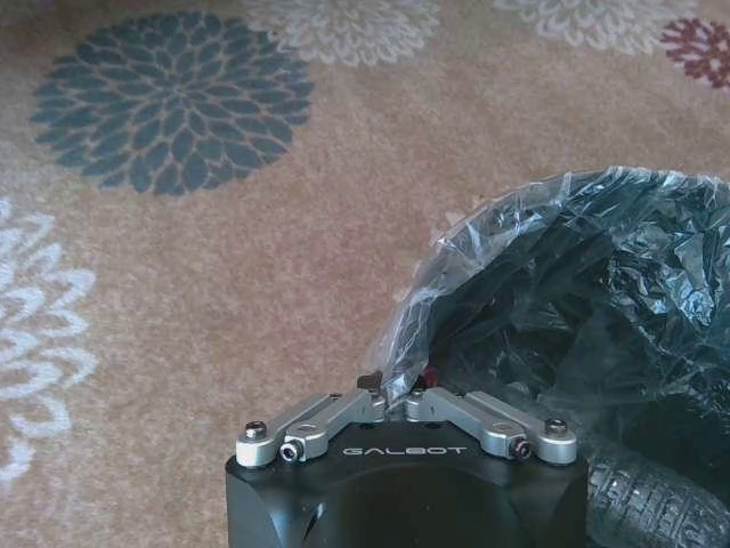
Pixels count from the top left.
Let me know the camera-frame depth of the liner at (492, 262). approx. 193 mm
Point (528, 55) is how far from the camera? approx. 750 mm
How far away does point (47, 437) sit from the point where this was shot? approx. 407 mm
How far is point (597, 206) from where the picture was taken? approx. 197 mm
